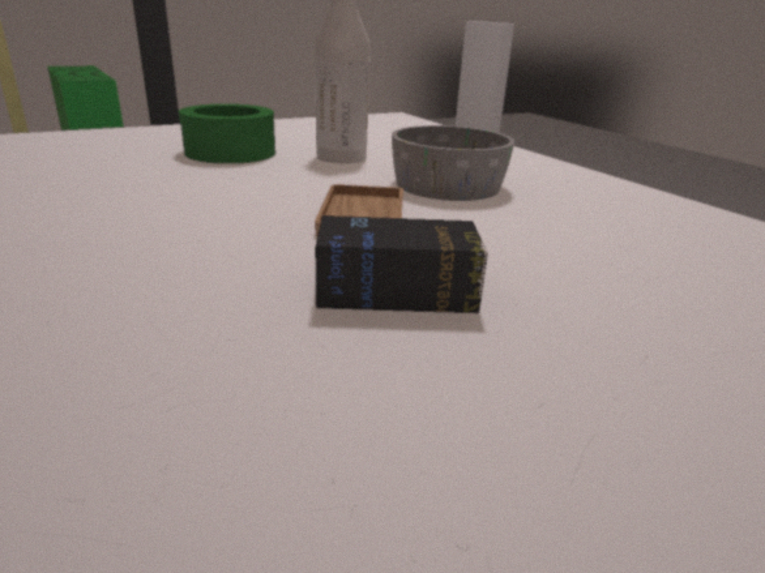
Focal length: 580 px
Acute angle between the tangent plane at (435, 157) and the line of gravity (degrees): 4 degrees
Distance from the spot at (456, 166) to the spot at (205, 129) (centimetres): 28.6 cm
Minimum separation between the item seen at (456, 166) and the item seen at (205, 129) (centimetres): 15.7 cm
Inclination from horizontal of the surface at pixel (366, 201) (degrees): 1 degree
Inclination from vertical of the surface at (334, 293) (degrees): 0 degrees
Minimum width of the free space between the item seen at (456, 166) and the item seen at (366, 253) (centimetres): 17.5 cm
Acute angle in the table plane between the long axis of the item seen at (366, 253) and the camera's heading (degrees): 88 degrees
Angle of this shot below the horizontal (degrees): 25 degrees
